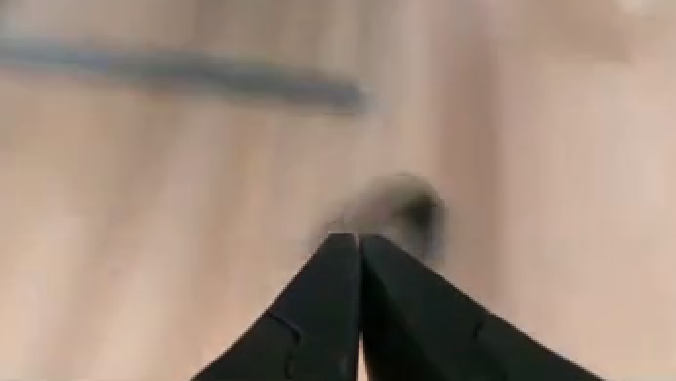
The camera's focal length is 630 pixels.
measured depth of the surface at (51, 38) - 30.8 cm
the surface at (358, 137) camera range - 28.1 cm
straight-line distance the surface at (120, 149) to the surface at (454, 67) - 16.2 cm
